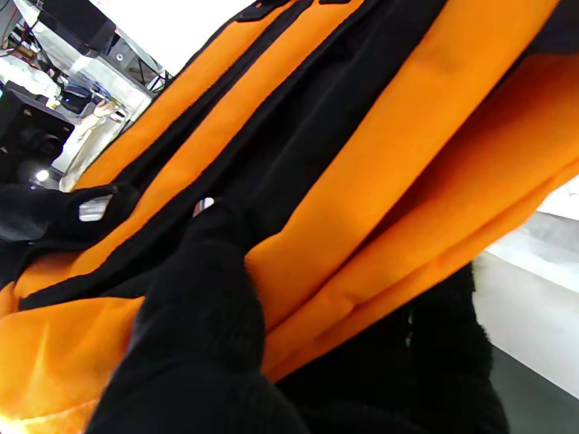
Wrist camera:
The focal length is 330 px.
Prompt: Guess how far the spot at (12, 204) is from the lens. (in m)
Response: 0.157 m from the camera.

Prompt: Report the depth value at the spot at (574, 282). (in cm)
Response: Around 50.4 cm.

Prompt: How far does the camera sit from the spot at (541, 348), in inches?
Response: The camera is 19.5 in from the spot at (541, 348).

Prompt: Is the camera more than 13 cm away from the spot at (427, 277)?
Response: nope

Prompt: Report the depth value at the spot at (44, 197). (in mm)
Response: About 155 mm.

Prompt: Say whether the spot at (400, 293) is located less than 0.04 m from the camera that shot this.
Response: nope

